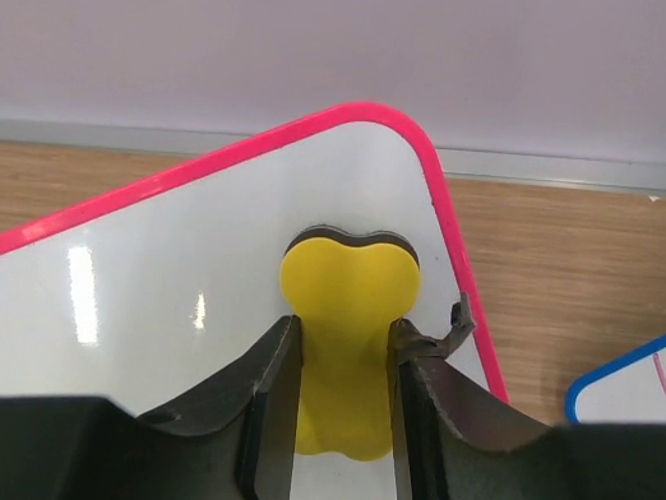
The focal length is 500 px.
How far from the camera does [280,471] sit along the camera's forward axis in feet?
0.310

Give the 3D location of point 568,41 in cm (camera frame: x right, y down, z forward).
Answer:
(13.3, -11.8, 28.0)

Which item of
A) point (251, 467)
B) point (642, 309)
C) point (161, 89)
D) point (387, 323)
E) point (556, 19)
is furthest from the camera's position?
point (161, 89)

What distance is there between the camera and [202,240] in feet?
0.497

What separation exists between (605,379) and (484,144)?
19.4cm

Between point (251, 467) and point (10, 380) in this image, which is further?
point (10, 380)

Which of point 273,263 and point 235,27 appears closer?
point 273,263

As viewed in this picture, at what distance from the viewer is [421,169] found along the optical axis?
145 mm

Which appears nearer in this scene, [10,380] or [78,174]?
[10,380]

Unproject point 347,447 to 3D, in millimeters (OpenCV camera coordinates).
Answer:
(5, 60, 149)

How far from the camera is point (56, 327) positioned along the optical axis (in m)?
0.158

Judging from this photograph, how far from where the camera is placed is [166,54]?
352 millimetres

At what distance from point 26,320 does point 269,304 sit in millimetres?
76

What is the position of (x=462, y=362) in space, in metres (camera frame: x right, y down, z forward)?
(0.043, 0.038, 0.163)

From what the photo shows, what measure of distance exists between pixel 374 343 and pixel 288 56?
25.1 centimetres

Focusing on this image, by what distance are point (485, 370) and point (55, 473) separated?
153 millimetres

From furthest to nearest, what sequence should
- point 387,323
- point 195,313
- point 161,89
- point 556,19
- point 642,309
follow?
point 161,89 → point 642,309 → point 556,19 → point 195,313 → point 387,323

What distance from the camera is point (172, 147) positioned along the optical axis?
42.8cm

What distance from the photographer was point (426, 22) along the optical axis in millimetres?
286

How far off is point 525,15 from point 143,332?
250 mm

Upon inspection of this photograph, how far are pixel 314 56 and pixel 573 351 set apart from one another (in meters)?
0.249

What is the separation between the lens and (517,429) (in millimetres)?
68

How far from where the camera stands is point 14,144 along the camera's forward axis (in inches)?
17.09
